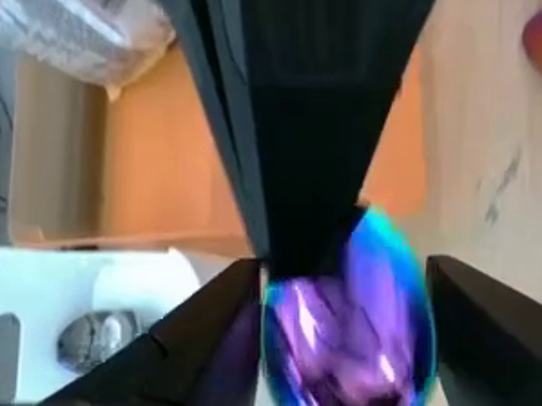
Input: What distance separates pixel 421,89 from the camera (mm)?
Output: Around 269 millimeters
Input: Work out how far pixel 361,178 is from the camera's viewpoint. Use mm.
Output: Around 106 millimeters
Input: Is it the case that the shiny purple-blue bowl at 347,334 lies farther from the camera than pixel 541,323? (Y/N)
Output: Y
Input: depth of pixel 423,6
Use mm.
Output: Around 98 millimeters
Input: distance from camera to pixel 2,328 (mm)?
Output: Around 364 millimeters
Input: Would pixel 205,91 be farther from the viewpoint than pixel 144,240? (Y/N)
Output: N
